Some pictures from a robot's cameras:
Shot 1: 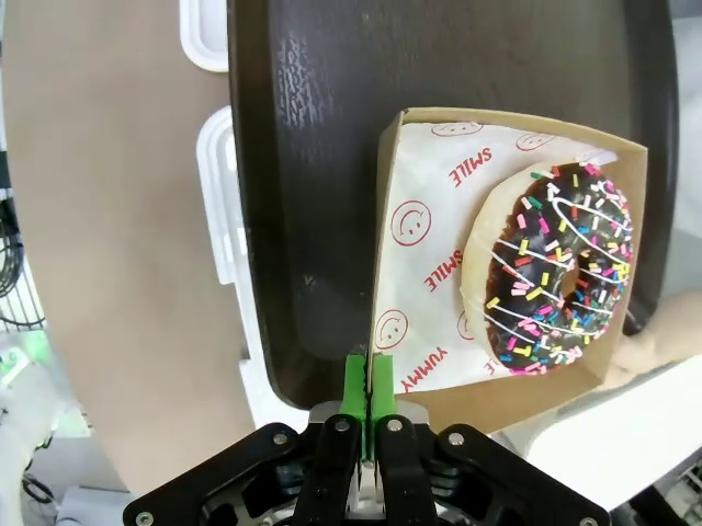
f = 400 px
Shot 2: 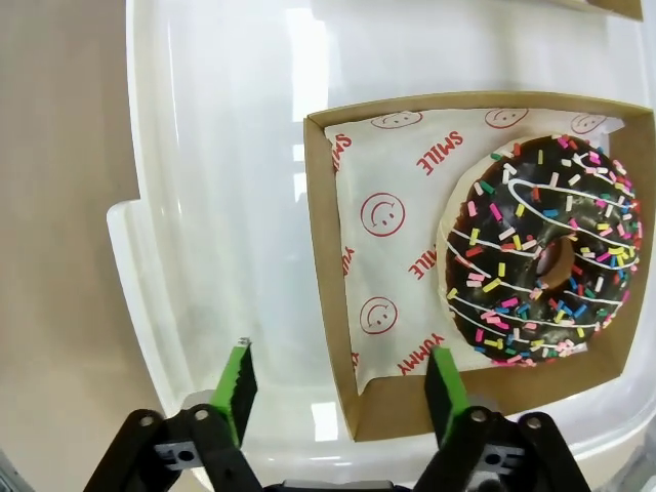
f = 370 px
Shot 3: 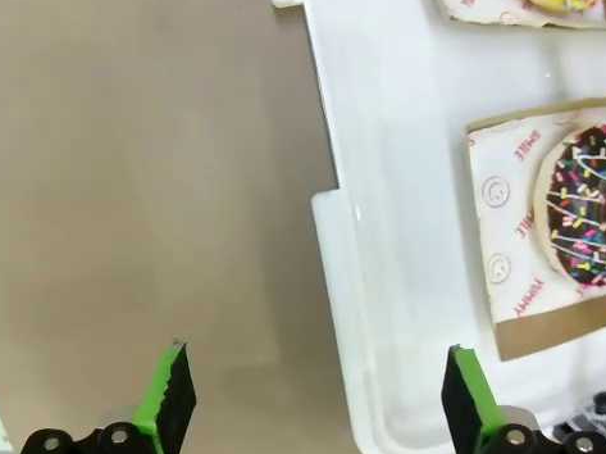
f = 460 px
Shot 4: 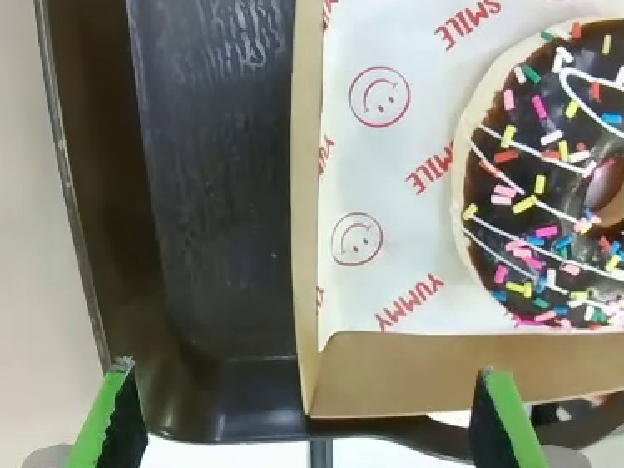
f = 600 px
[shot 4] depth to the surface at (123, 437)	12.0 centimetres.
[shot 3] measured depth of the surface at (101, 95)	24.8 centimetres.
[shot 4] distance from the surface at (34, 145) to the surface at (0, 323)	15.2 centimetres.
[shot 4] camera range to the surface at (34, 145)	37.6 centimetres.
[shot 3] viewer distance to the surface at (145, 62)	24.6 centimetres.
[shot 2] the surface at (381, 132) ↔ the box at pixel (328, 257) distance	5.3 centimetres.
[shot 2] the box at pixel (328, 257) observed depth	14.2 centimetres.
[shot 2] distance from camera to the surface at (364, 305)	16.3 centimetres.
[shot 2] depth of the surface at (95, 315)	17.5 centimetres.
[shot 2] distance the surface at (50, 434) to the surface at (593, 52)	43.0 centimetres.
